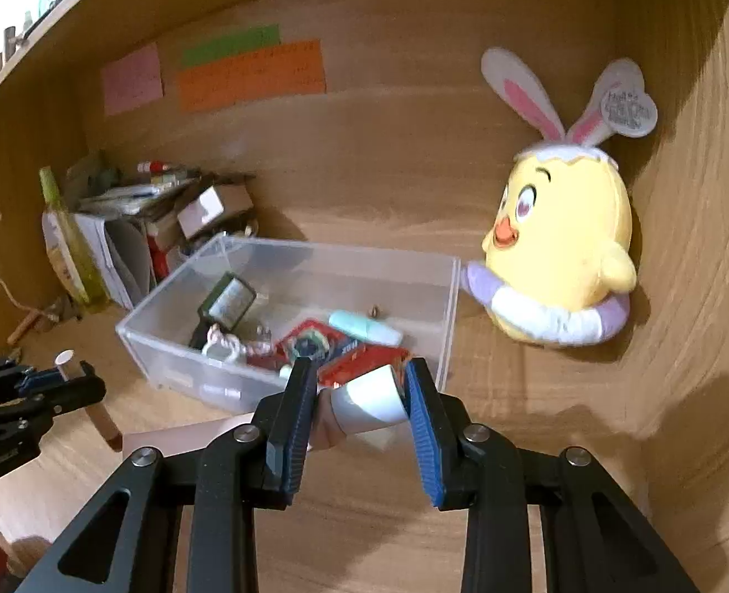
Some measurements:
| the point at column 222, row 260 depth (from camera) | 36 centimeters |
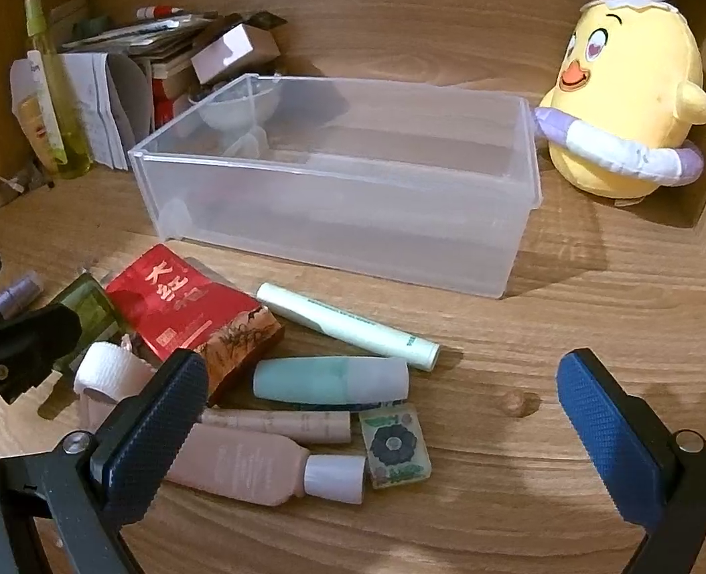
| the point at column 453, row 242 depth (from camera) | 22 centimeters |
